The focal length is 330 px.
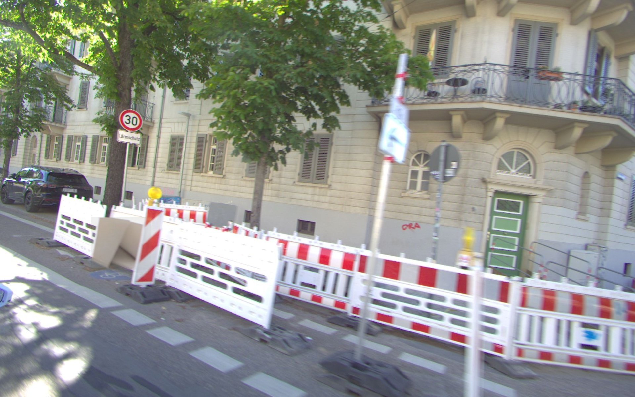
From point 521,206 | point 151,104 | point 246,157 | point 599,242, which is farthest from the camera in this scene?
point 151,104

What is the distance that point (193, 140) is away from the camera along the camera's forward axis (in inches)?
584

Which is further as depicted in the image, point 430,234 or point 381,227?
point 381,227

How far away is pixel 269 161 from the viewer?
23.9 feet

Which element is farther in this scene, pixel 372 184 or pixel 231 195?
pixel 231 195

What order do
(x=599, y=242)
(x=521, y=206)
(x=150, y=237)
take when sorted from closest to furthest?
(x=150, y=237) → (x=521, y=206) → (x=599, y=242)

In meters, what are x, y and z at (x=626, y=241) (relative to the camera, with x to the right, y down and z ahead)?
(10.60, 1.13, 11.26)

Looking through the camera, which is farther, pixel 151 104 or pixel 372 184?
pixel 151 104

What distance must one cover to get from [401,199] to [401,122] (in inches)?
280

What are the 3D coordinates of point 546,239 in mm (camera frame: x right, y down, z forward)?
(6356, 854, 9104)

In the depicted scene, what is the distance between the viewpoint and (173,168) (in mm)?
15778

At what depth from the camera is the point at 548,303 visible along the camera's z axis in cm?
407

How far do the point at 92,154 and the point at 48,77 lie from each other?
613 centimetres

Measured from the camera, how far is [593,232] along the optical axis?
10.4 m

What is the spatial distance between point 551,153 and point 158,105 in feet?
55.9

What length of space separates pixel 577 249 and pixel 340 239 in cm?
708

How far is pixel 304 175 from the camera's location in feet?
38.3

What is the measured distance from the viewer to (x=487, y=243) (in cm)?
936

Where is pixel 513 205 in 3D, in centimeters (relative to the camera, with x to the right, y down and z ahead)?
(555, -4, 933)

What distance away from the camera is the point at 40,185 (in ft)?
36.7

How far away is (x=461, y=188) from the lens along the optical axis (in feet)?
30.1

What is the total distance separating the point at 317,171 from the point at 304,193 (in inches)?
34.5

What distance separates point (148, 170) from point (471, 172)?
50.0 feet
